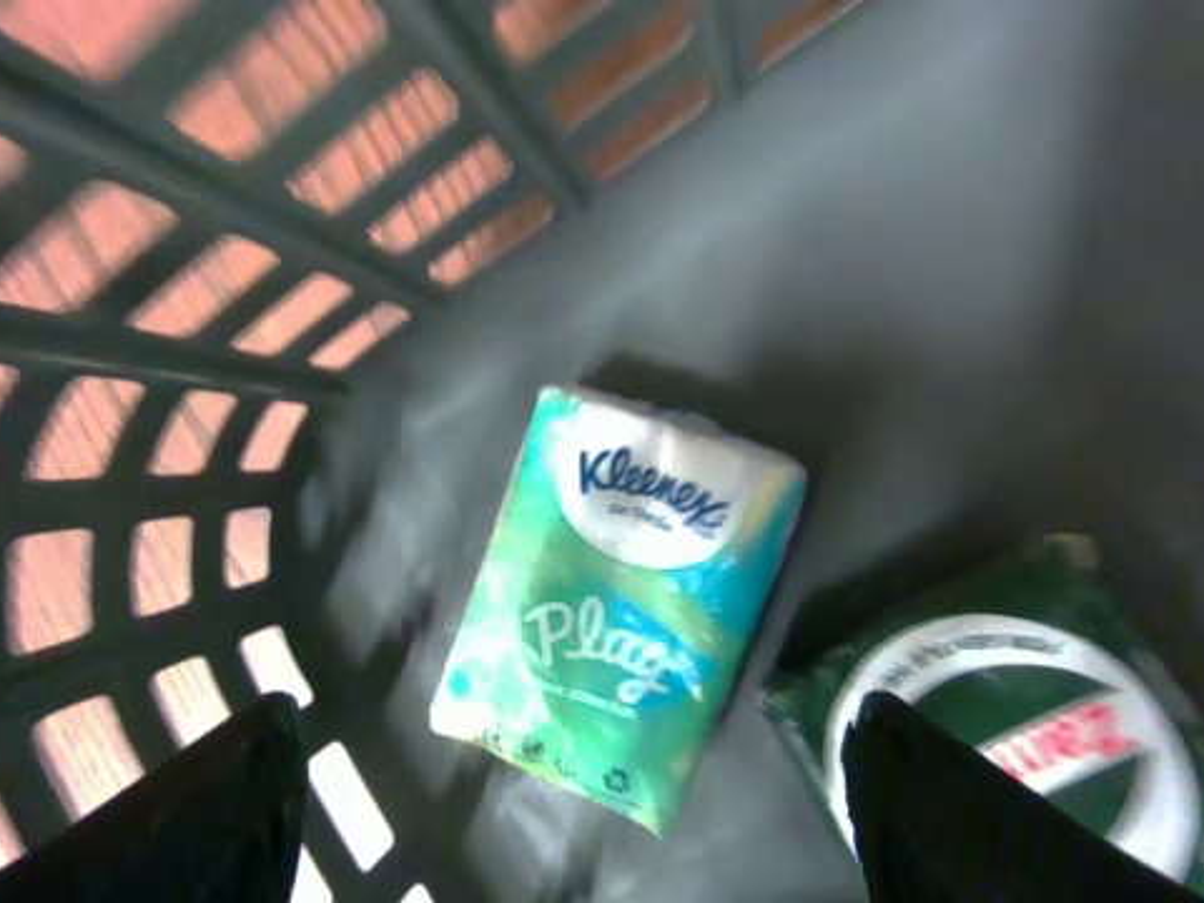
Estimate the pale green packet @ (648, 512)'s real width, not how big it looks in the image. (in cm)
5.3 centimeters
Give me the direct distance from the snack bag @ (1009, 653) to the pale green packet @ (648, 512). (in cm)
6.9 centimeters
